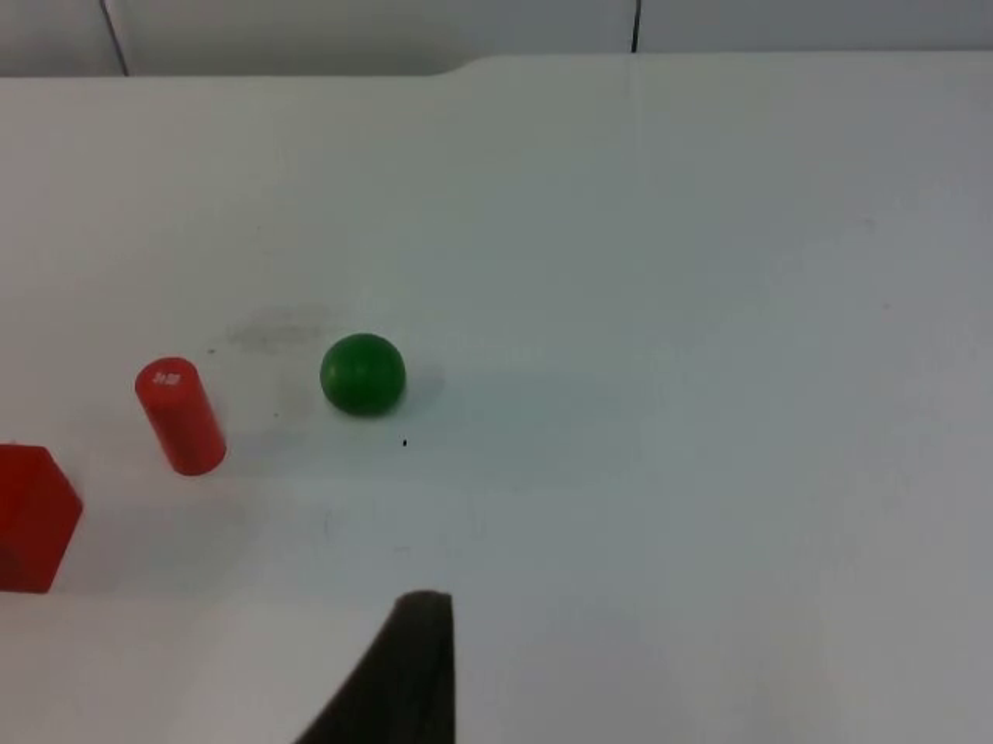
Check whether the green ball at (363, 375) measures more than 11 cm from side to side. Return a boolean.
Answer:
False
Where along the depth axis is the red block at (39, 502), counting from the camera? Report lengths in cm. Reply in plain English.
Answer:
Depth: 42.1 cm.
